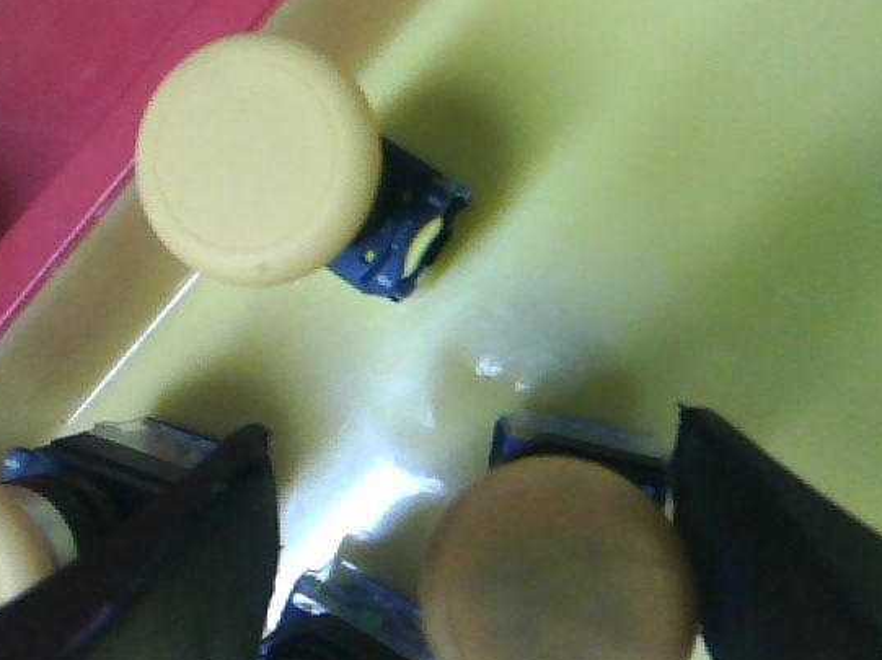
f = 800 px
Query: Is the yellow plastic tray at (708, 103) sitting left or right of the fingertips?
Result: right
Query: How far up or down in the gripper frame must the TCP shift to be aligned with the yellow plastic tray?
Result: 0.040 meters up
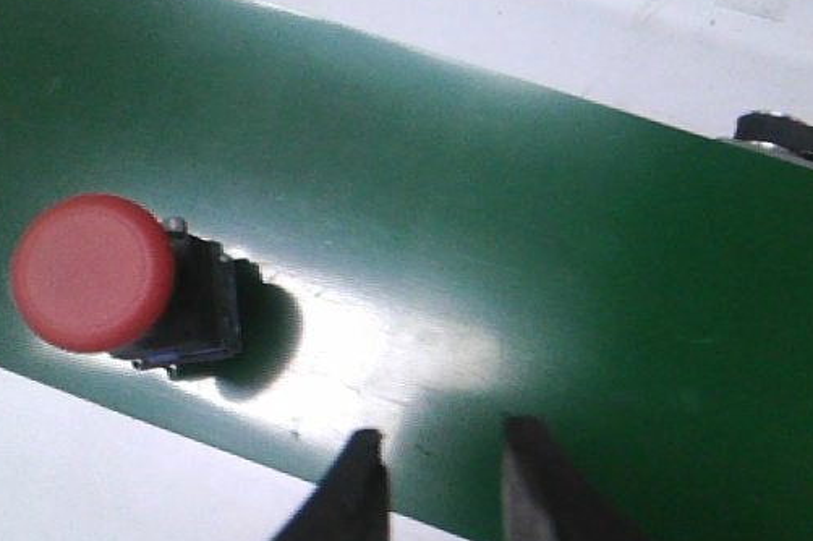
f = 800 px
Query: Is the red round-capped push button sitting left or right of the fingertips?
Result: left
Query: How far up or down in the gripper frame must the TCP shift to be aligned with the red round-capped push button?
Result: 0.008 meters up
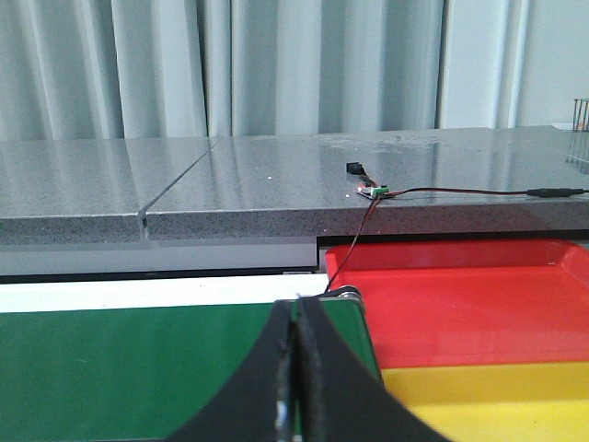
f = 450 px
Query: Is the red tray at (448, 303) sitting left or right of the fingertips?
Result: right
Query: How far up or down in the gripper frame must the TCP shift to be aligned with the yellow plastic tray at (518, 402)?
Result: 0.203 meters down
